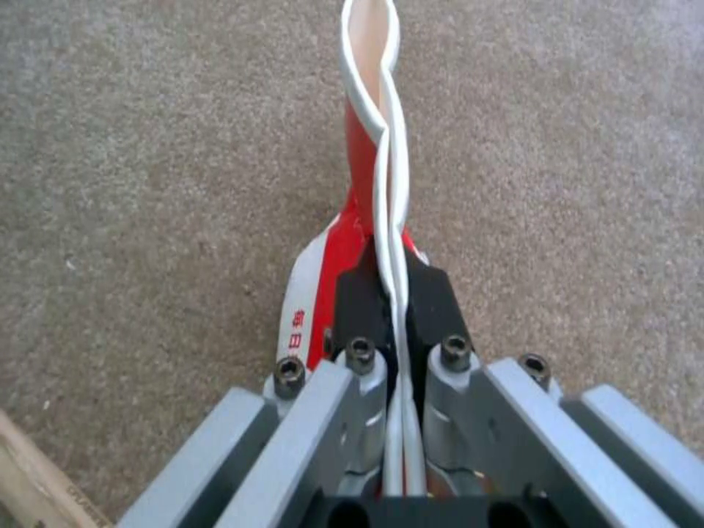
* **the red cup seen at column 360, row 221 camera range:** 15.9 cm
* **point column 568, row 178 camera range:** 26.4 cm
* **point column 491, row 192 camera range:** 24.7 cm
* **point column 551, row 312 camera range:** 21.2 cm
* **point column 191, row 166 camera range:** 22.1 cm
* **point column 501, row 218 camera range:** 23.8 cm
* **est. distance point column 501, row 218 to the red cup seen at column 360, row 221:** 12.5 cm
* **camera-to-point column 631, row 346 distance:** 20.9 cm
